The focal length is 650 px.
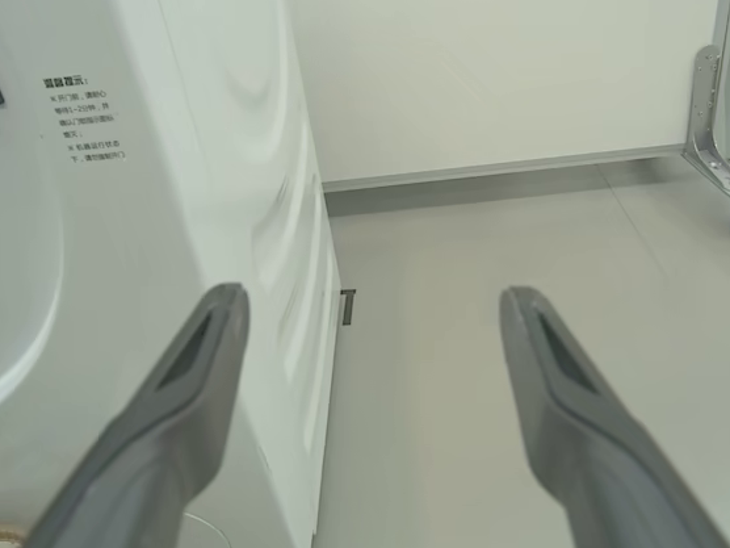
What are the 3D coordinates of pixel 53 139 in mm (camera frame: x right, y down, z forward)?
(-156, -67, 315)

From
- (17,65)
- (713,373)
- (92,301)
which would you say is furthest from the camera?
(713,373)

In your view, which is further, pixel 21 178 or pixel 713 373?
pixel 713 373

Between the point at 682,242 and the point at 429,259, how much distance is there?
351 mm

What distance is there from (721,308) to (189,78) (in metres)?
0.700

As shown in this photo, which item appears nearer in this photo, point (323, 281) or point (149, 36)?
point (149, 36)

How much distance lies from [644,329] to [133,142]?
65.7 centimetres

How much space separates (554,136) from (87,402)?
30.92 inches

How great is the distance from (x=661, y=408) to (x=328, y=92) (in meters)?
0.584

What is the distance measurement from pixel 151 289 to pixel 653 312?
0.644 m

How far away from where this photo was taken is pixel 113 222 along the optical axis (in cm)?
34.4

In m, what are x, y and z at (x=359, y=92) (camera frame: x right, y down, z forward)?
(-0.010, -0.261, 0.919)

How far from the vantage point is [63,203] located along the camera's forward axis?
13.24 inches

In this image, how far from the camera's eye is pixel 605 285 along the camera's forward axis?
2.822ft

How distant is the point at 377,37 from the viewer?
34.56 inches

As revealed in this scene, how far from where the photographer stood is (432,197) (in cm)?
112.2

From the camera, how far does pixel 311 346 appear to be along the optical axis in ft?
2.146

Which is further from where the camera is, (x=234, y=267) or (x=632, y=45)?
(x=632, y=45)

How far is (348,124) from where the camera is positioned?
946 millimetres

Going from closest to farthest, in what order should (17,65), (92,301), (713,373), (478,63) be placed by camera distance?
1. (17,65)
2. (92,301)
3. (713,373)
4. (478,63)

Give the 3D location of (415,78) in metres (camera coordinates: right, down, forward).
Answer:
(0.070, -0.280, 0.914)

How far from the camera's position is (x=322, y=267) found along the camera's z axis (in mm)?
742

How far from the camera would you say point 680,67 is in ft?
3.070
